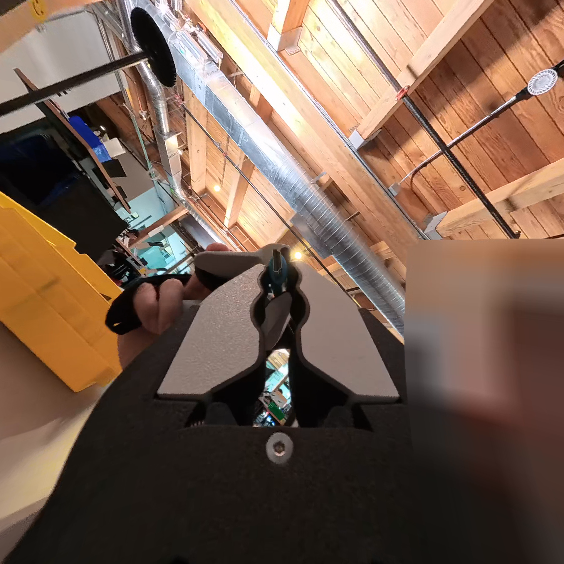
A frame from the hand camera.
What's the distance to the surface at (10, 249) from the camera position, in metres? I'd say 0.309 metres.
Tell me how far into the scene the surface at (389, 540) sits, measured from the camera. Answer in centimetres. 3.8 centimetres.
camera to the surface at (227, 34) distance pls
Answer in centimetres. It's roughly 230.9 centimetres from the lens.
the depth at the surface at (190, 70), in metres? The camera is 2.583 metres from the surface at (190, 70).
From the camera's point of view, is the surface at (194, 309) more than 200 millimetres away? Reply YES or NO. NO
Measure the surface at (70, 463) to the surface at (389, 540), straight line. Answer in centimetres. Roughly 6.3 centimetres.
